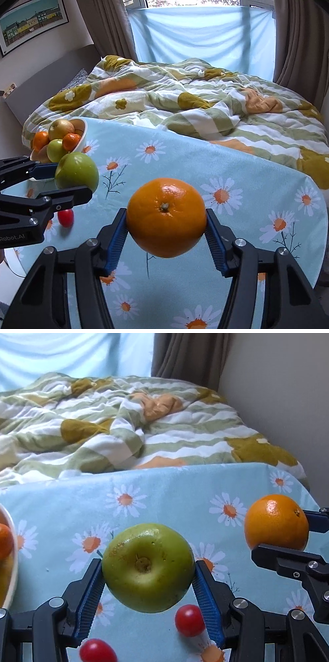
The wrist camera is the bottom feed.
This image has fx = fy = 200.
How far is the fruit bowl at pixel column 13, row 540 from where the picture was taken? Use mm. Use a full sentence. The distance between the lens and the fruit bowl at pixel column 13, row 540 is 174 mm.
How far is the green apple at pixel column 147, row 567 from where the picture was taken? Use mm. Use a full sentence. The distance between the lens and the green apple at pixel column 147, row 567 is 97 mm.
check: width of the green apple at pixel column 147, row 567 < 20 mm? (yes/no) No.
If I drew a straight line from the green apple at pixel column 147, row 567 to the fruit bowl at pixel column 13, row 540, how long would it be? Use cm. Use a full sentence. The Euclidean distance from the green apple at pixel column 147, row 567 to the fruit bowl at pixel column 13, row 540 measures 15.8 cm.
